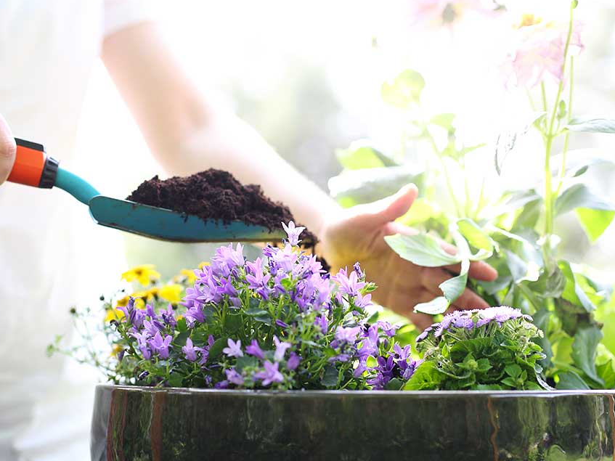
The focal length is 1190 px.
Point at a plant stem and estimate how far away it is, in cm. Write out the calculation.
Position in the image: (549, 141)
Edges: (546, 263), (570, 3)
Span in pixels = √((570 - 546)² + (263 - 3)²) = 261 px
Real span ≈ 20.1 cm
Distance = focal length · real span / span in pixels = 1190 · 20.1 / 261 = 91.6 cm
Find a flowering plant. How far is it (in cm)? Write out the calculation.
Position in the image: (255, 327)
Edges: (80, 313), (396, 329)
Span in pixels = √((396 - 80)² + (329 - 313)²) = 316 px
Real span ≈ 18.5 cm
Distance = focal length · real span / span in pixels = 1190 · 18.5 / 316 = 69.7 cm
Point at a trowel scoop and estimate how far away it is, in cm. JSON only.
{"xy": [102, 204], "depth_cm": 86.0}
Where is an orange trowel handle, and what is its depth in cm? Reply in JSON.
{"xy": [21, 169], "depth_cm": 85.4}
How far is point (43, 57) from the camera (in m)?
1.18
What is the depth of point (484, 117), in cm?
97.6
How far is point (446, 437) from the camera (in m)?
0.62
